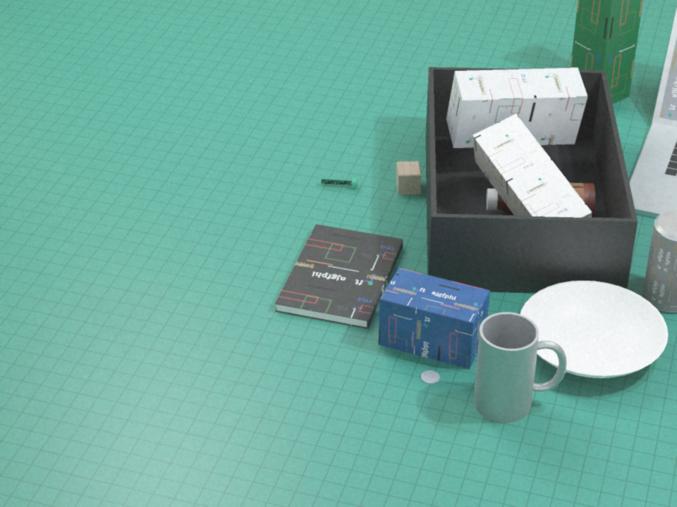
The block at (408, 177) — depth? 2.04 m or so.
Estimate the extra distance from the camera to the surface at (151, 96) compared with the surface at (497, 289). About 0.40 m.
which is deeper the surface at (649, 1) or the box at (521, 96) The surface at (649, 1), by depth.
How far is the surface at (110, 147) beyond the surface at (296, 376) as seen from the camera? About 0.41 m.
Estimate the depth separation of the surface at (575, 177) relative to the surface at (579, 355). About 0.32 m further away.
What's the 3D distance the block at (408, 177) to the surface at (151, 96)? It comes to 0.48 m.
Determine the distance from the box at (521, 96) to the surface at (575, 177). Around 0.17 m, point to point.
